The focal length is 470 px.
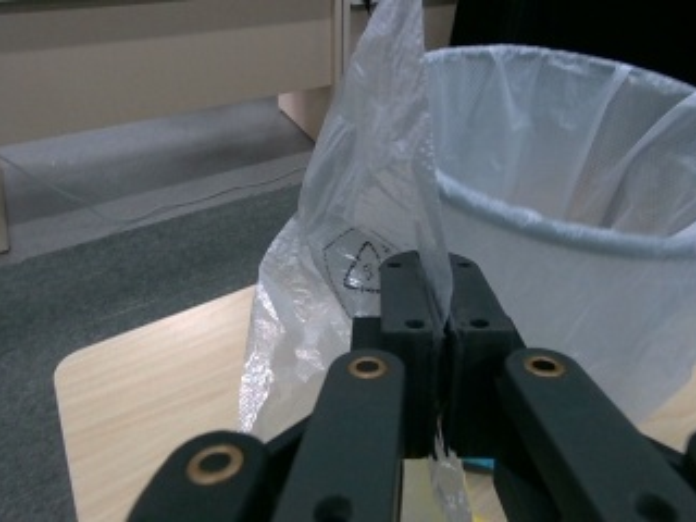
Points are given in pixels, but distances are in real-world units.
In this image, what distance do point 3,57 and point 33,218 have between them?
1.961ft

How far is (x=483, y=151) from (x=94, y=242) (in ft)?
5.03

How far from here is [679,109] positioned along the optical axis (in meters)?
0.30

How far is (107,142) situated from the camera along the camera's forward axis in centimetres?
209.1

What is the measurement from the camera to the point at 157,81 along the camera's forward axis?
4.882 feet

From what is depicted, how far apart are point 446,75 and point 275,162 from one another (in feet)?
5.70

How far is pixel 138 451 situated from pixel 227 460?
39.7 cm

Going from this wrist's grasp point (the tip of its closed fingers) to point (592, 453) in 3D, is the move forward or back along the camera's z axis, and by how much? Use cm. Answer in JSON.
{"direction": "back", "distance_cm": 6.0}

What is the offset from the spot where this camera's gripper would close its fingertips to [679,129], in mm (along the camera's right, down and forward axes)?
(207, -98, 190)

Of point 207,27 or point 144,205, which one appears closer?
point 207,27

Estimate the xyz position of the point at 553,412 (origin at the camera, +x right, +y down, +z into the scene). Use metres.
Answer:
(0.027, 0.020, 0.059)

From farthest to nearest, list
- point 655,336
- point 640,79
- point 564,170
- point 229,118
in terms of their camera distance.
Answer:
point 229,118 > point 564,170 > point 640,79 > point 655,336

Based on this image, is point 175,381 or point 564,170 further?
point 175,381

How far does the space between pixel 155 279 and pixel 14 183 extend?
82.6cm

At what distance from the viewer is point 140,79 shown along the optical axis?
1.46 metres

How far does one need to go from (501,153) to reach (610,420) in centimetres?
36.2

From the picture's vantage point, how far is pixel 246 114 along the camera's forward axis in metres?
2.32

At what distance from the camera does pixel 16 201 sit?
177.0 cm

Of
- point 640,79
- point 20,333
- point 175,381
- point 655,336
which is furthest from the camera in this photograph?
point 20,333

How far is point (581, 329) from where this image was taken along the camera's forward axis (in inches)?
8.50

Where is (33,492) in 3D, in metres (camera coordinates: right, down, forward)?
(-0.646, 0.480, 1.031)

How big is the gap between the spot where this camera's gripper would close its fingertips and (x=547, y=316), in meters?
0.13

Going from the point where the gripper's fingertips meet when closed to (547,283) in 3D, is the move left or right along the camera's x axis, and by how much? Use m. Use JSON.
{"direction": "right", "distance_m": 0.069}

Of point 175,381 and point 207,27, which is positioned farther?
point 207,27

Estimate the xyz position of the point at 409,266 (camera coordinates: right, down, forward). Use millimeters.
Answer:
(14, 1, 108)

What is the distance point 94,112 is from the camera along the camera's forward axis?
1.46 m

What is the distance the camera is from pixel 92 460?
1.298 ft
